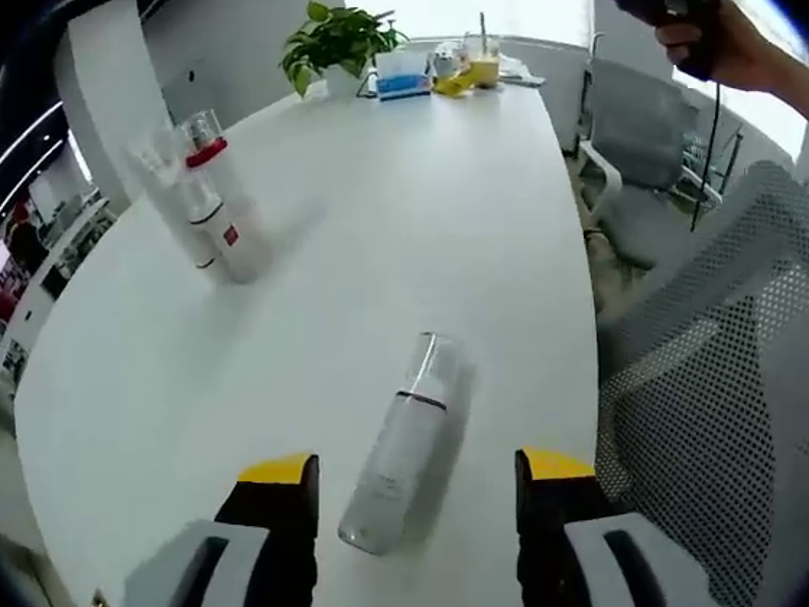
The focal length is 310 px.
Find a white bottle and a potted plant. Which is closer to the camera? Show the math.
White bottle: at (371, 526), depth ~ 11.4 cm
Potted plant: at (343, 61), depth ~ 66.8 cm
Compare the depths: 11.4 < 66.8
Answer: white bottle
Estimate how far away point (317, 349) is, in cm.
20.9
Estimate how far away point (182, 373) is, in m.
0.206
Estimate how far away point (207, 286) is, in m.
0.273
